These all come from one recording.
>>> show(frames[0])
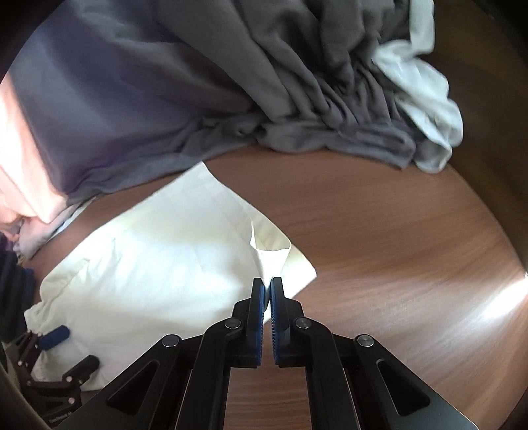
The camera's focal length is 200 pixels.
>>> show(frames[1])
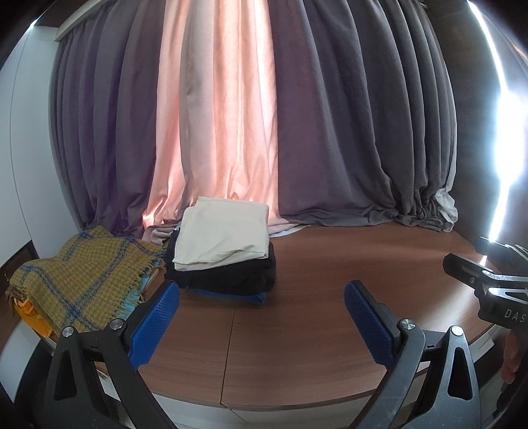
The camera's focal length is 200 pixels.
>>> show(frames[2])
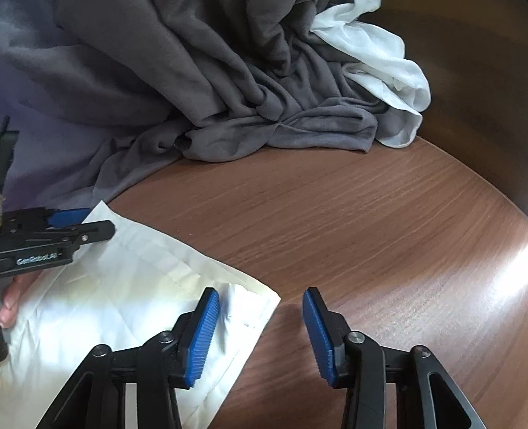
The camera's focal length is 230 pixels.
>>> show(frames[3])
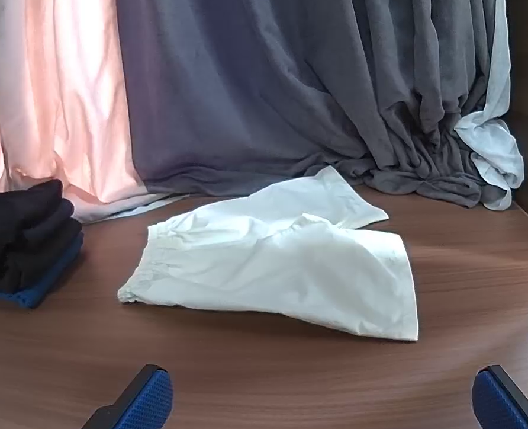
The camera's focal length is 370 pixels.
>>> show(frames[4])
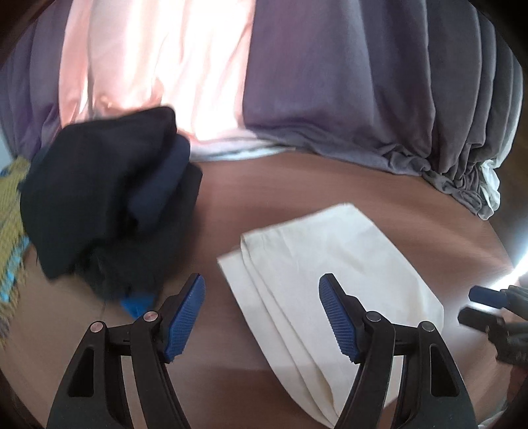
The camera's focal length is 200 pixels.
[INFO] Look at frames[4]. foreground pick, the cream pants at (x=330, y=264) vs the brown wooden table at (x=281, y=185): the cream pants
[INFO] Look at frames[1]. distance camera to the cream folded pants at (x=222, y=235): 43.6 cm
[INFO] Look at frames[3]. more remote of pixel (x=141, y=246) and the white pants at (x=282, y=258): pixel (x=141, y=246)
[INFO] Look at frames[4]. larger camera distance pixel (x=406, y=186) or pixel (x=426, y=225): pixel (x=406, y=186)
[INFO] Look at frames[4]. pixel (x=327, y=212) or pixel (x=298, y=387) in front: pixel (x=298, y=387)
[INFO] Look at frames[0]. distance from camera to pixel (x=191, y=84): 22.6 cm
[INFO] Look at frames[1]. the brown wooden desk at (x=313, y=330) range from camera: 38.8 cm
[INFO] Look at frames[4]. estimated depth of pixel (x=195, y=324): 18.8 cm
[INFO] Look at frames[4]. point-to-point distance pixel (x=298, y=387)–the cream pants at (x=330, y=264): 15.1 cm
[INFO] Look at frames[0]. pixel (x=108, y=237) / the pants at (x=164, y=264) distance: 12.3 cm
